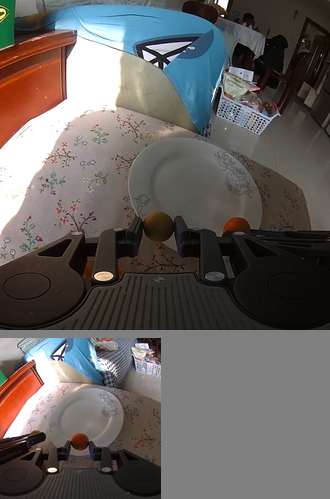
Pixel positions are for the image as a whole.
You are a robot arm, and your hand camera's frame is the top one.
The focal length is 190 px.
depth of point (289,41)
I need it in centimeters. Looks like 285.7 cm.
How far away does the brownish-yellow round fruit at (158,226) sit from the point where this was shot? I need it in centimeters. 13.7 cm, roughly.
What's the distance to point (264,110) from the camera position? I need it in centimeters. I'd estimate 111.5 cm.
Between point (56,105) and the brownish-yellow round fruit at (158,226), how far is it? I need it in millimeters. 375 mm or so.
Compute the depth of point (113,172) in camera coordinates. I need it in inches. Approximately 10.4 in.
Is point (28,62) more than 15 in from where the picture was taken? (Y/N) N
